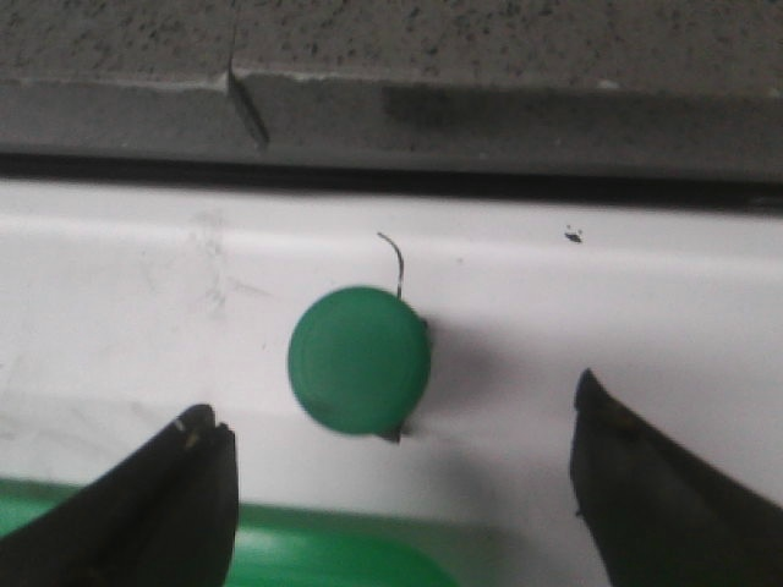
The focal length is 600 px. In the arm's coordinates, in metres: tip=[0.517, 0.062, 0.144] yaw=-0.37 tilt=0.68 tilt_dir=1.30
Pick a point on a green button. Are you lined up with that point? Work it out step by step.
Green button: pixel (360, 347)
Going straight down, the gripper lands at: (428, 458)
Offset right in the picture ≈ -0.013 m
Offset up in the picture ≈ 0.026 m
Picture right, in the arm's axes = (cos(yaw), sin(yaw)) = (cos(-0.37), sin(-0.37)) = (0.932, -0.362)
Picture up, in the arm's axes = (-sin(yaw), cos(yaw)) = (0.362, 0.932)
Move = offset right × picture right + offset up × picture up = -0.013 × (0.932, -0.362) + 0.026 × (0.362, 0.932) = (-0.003, 0.029) m
New position = tip + move = (0.517, 0.062) + (-0.003, 0.029) = (0.514, 0.091) m
Length of the move = √((-0.003)² + 0.029²) = 0.029 m
Lined up (within 0.02 m)? 0.029 ≥ 0.02, so no
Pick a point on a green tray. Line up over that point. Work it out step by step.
Green tray: pixel (278, 553)
Going straight down, the gripper lands at: (428, 458)
Offset right in the picture ≈ -0.046 m
Offset up in the picture ≈ -0.026 m
Picture right, in the arm's axes = (cos(yaw), sin(yaw)) = (cos(-0.37), sin(-0.37)) = (0.932, -0.362)
Picture up, in the arm's axes = (-sin(yaw), cos(yaw)) = (0.362, 0.932)
Move = offset right × picture right + offset up × picture up = -0.046 × (0.932, -0.362) + (-0.026) × (0.362, 0.932) = (-0.052, -0.008) m
New position = tip + move = (0.517, 0.062) + (-0.052, -0.008) = (0.465, 0.054) m
Length of the move = √((-0.052)² + (-0.008)²) = 0.053 m
Lined up to begin with (within 0.02 m)? 0.053 ≥ 0.02, so no
